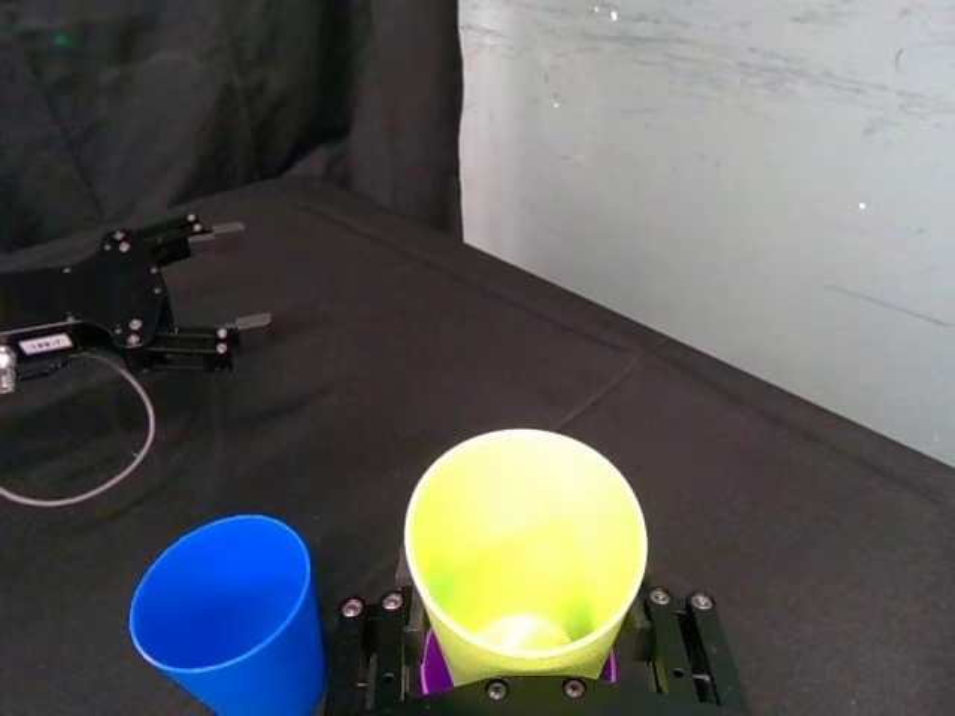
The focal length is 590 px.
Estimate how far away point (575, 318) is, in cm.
50.0
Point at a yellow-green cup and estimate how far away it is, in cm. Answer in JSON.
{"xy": [525, 530], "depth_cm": 17.6}
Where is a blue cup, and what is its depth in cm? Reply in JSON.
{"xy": [224, 615], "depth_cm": 26.0}
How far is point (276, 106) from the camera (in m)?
0.736
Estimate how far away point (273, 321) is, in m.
0.512
